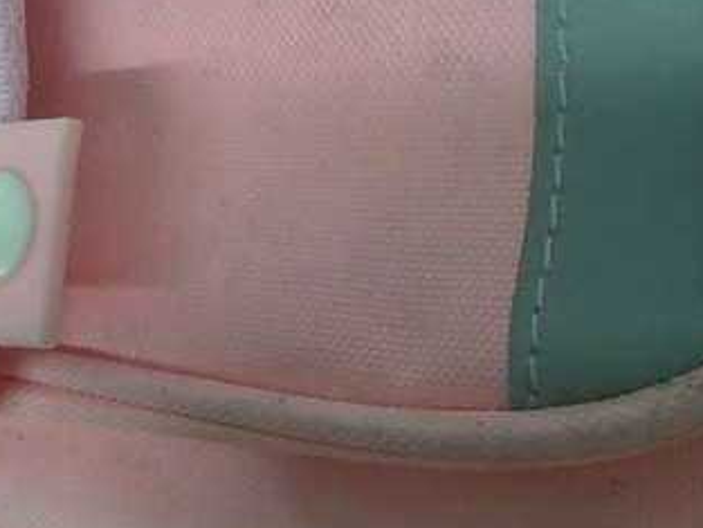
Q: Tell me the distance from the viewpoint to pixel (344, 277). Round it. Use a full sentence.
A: From the lens, pixel (344, 277) is about 0.10 metres away.
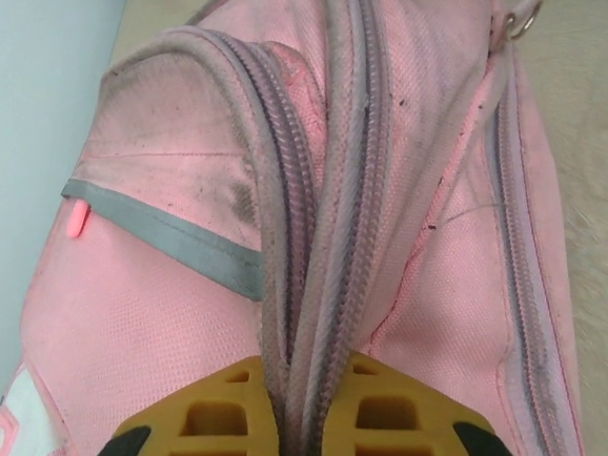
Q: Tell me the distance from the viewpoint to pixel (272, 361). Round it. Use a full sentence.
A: From the lens, pixel (272, 361) is about 0.08 metres away.
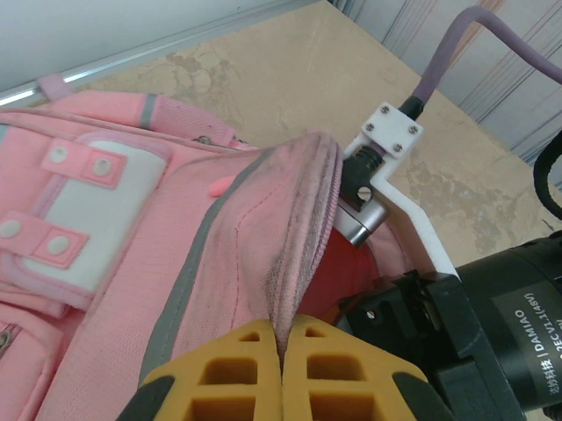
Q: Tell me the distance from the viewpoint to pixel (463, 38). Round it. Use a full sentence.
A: From the lens, pixel (463, 38) is about 0.57 metres away.
